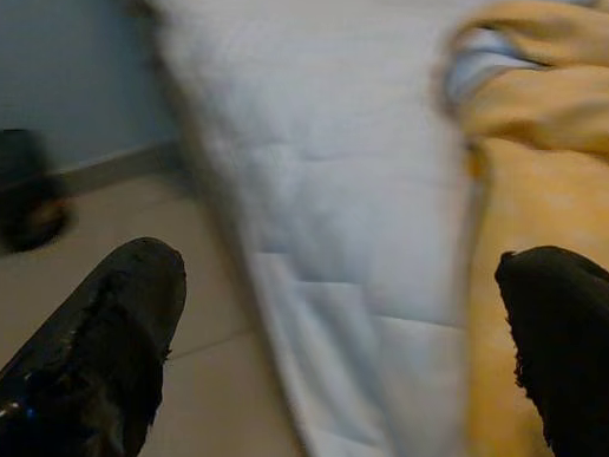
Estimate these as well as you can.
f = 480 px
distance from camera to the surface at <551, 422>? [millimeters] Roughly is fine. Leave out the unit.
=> 84
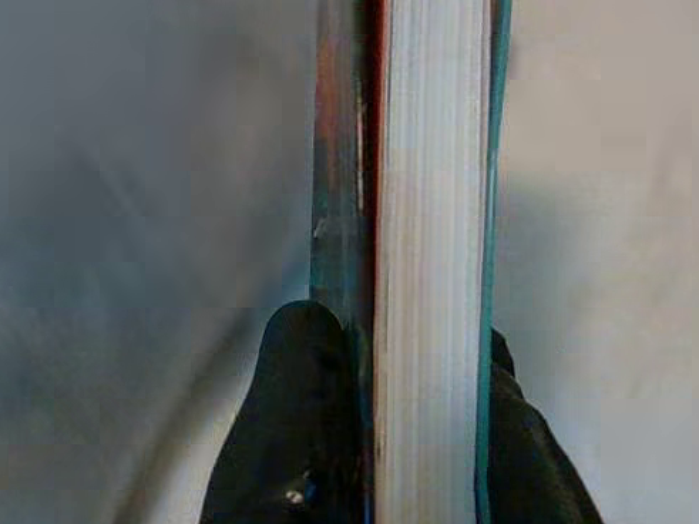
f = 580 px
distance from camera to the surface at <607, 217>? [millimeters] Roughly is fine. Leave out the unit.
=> 313
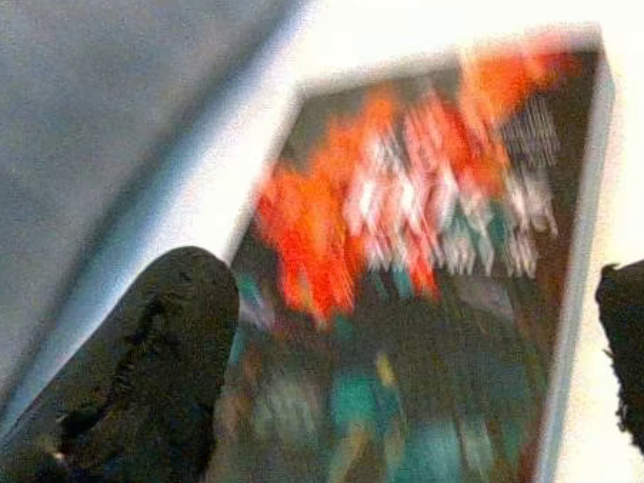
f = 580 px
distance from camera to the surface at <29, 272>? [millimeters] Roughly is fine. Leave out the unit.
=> 292
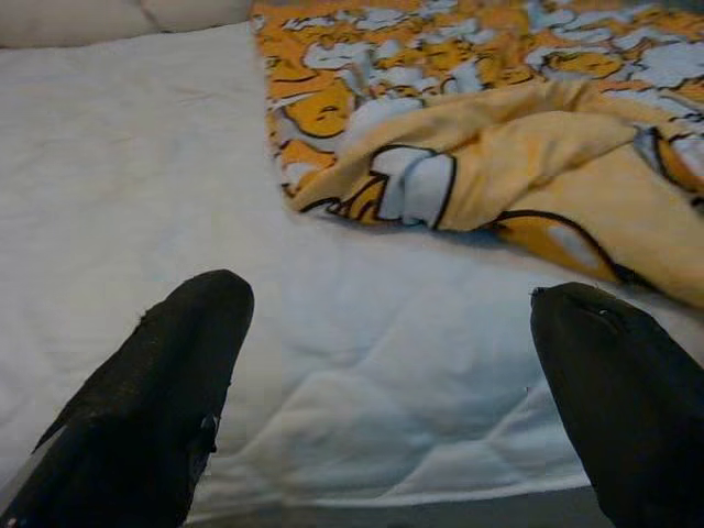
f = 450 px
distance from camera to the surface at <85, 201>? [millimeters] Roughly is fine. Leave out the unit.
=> 516
